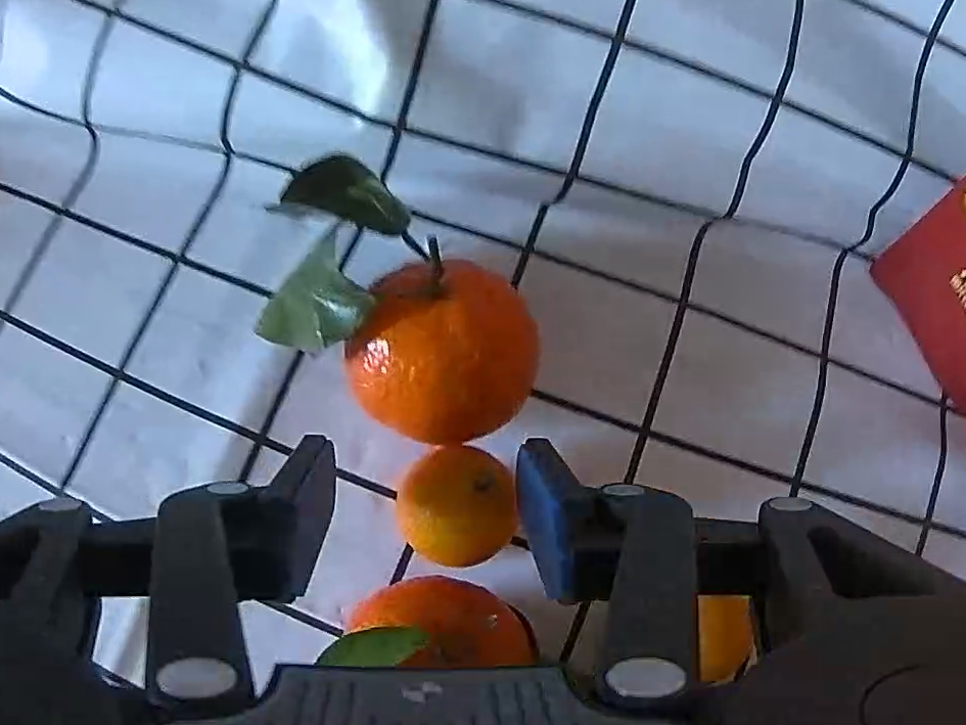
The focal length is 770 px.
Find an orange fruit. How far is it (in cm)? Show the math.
Pixel: (444, 358)
Edge pixels: (407, 436), (484, 268)
Size in the image = sqrt((484 - 407)^2 + (436 - 268)^2) = 185 px
Real size ≈ 4.3 cm
Distance from the camera = focal length * real size / size in the image = 770 * 4.3 / 185 = 17.9 cm
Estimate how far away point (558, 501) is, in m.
0.101
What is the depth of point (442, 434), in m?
0.171
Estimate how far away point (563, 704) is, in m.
0.053
